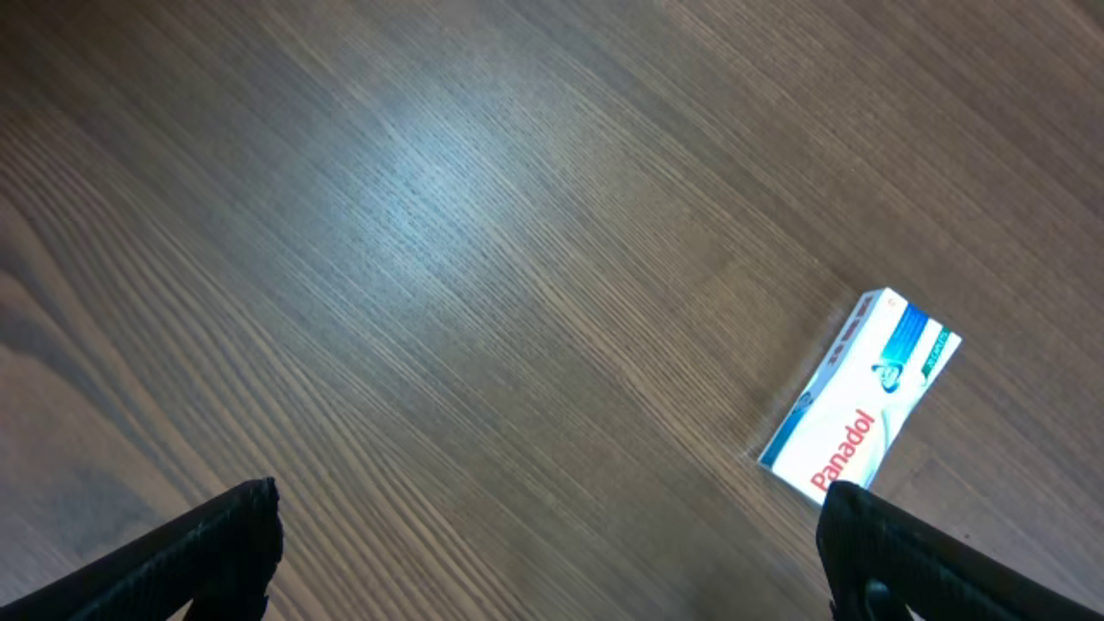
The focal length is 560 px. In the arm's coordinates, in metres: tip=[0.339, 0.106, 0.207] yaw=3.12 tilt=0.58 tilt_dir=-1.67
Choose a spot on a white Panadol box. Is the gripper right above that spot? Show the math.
White Panadol box: at (894, 345)
Where the gripper would land: (529, 418)
Offset right in the picture ≈ 0.196 m
Offset up in the picture ≈ 0.041 m
Picture right, in the arm's axes = (cos(yaw), sin(yaw)) = (cos(3.12), sin(3.12)) = (-1.000, 0.022)
Picture up, in the arm's axes = (-sin(yaw), cos(yaw)) = (-0.022, -1.000)
Move = offset right · picture right + offset up · picture up = 0.196 · (-1.000, 0.022) + 0.041 · (-0.022, -1.000) = (-0.197, -0.037) m
Target = tip + move = (0.339, 0.106) + (-0.197, -0.037) = (0.142, 0.069) m
Distance to move = √((-0.197)² + (-0.037)²) = 0.200 m
Lined up (within 0.02 m)? 0.200 ≥ 0.02, so no
